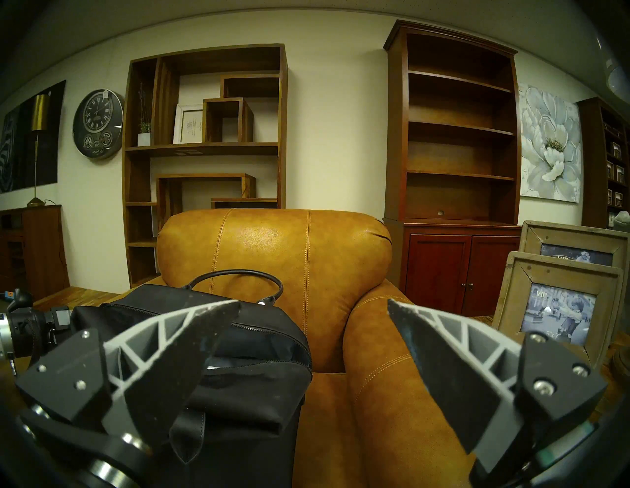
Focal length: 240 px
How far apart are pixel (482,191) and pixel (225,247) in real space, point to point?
6.5 ft.
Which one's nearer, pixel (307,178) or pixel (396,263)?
Pixel (396,263).
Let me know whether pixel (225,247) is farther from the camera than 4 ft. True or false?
False.
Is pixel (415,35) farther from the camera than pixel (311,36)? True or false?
False.
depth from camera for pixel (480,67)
5.1 ft.
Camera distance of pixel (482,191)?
5.8 ft.
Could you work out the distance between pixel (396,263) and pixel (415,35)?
4.9 ft.
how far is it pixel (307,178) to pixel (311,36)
3.6 ft.
